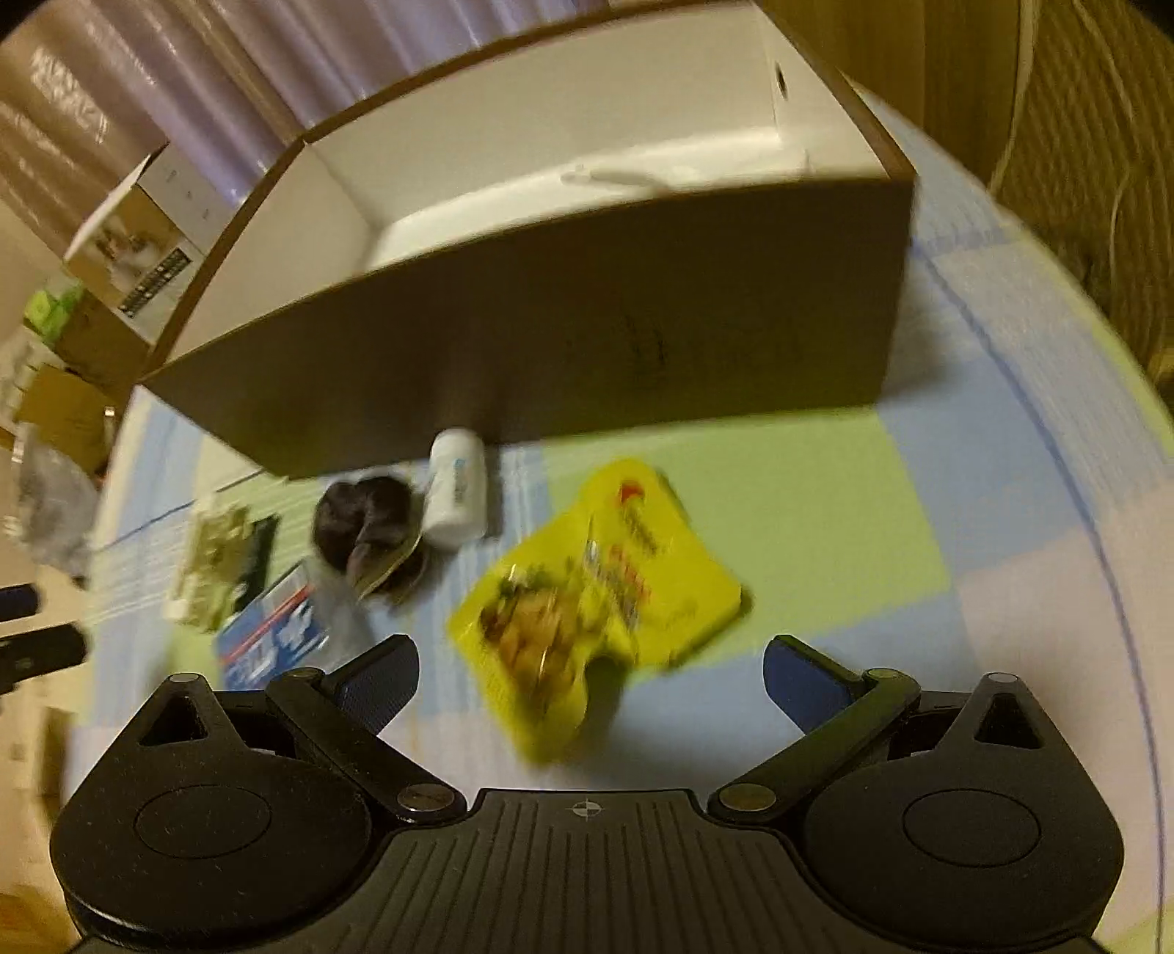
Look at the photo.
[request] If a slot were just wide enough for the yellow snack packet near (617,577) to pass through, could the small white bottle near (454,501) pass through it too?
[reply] Yes.
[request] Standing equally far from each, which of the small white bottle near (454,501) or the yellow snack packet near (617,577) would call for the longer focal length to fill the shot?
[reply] The small white bottle.
